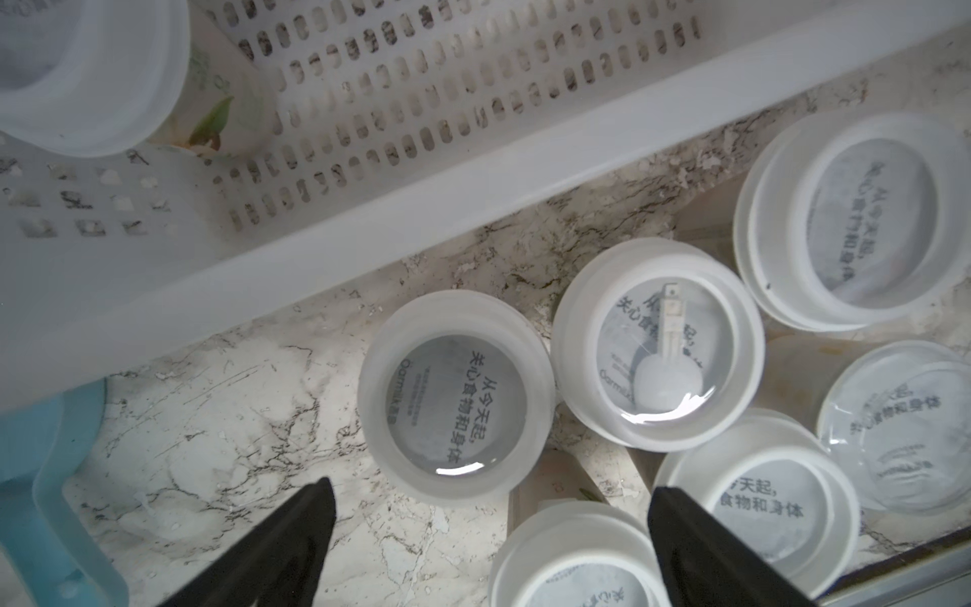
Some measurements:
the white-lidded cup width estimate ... 6.4 cm
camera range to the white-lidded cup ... 11.3 cm
